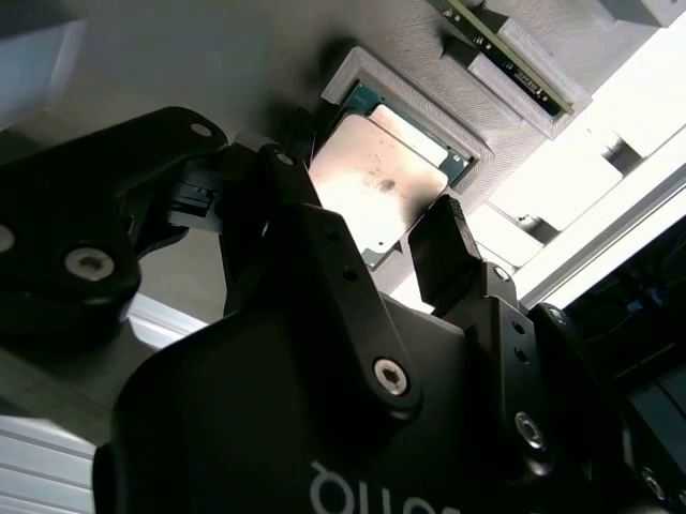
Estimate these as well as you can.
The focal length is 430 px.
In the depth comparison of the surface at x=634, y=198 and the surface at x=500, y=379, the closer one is the surface at x=500, y=379.
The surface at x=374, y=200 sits 143 mm from the camera.
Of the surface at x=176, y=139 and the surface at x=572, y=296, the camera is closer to the surface at x=176, y=139.
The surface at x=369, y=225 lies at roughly 149 mm from the camera.
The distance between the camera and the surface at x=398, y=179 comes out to 139 mm.
